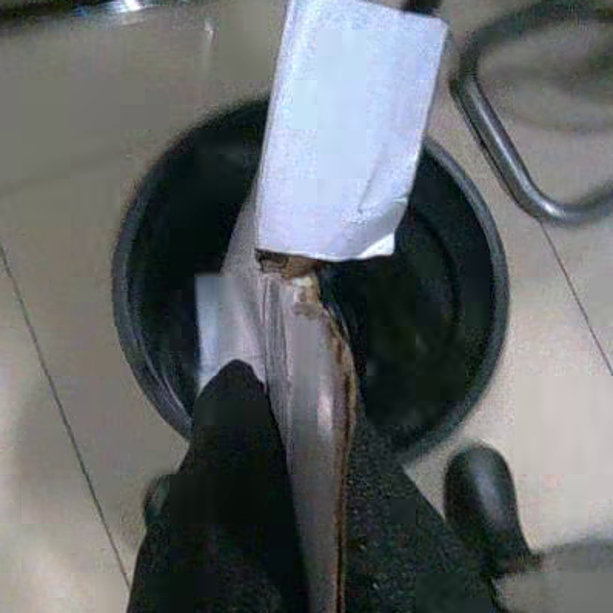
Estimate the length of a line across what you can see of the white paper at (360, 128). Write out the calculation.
Physical size ~ 1.9 cm
Edge pixels: (269, 110), (421, 140)
Size in the image = sqrt((421 - 269)**2 + (140 - 110)**2) = 155 px
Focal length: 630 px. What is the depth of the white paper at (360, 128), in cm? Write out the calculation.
Depth = focal length * physical size / size in the image = 630 * 1.9 / 155 = 7.7 cm
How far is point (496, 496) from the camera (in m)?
0.64
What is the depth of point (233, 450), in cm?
7.2
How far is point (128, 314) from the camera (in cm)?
40.0
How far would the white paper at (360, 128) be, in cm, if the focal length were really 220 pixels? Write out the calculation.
Depth = focal length * physical size / size in the image = 220 * 1.9 / 155 = 2.7 cm
